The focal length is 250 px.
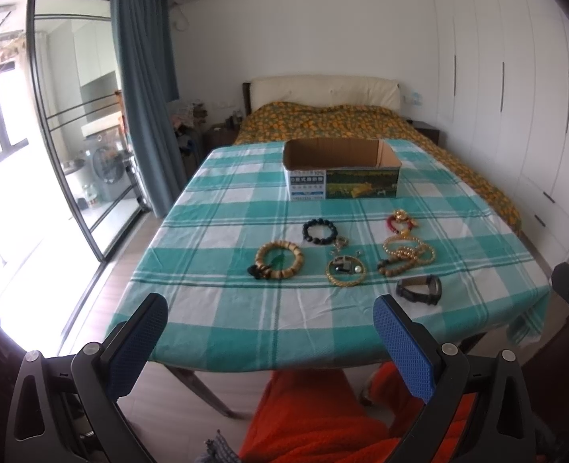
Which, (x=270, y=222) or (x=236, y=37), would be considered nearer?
(x=270, y=222)

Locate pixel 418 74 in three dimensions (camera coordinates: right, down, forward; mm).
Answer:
(1630, -1835, 2164)

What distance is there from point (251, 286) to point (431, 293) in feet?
0.952

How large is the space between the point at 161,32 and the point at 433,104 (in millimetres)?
3291

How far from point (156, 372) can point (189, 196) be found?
878mm

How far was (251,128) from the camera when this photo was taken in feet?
7.204

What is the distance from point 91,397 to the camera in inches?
1.55

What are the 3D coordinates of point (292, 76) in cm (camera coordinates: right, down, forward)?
(11.2, -163.5, 223.8)

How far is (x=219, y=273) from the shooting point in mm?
412

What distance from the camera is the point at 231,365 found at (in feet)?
0.940

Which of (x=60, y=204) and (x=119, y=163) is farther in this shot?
(x=119, y=163)

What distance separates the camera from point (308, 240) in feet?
1.523

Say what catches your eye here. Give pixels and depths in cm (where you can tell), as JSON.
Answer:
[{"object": "teal checked tablecloth", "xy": [231, 209], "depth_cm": 57.8}, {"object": "glass sliding door", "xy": [64, 141]}, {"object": "black bead bracelet", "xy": [318, 232]}, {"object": "black watch", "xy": [421, 290], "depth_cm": 34.7}, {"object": "open cardboard box", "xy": [343, 169], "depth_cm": 53.3}, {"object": "gold chain bangle", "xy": [345, 271]}]

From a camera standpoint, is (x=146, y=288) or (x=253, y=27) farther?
(x=253, y=27)

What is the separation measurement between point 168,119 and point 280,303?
2.040m

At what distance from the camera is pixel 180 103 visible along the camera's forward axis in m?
2.255

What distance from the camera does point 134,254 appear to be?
64.27 inches

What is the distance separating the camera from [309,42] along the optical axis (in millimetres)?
2045
